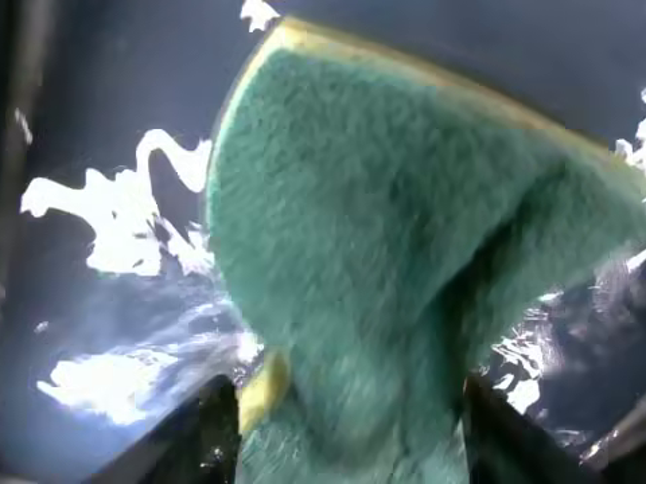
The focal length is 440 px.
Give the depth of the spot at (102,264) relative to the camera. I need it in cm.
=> Roughly 10.4 cm
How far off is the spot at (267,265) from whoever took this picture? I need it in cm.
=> Roughly 9.4 cm
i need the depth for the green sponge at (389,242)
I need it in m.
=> Roughly 0.086 m
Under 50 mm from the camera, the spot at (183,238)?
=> No
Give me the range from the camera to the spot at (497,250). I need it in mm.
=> Roughly 86 mm
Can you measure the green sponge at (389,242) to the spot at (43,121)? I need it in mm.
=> Roughly 71 mm
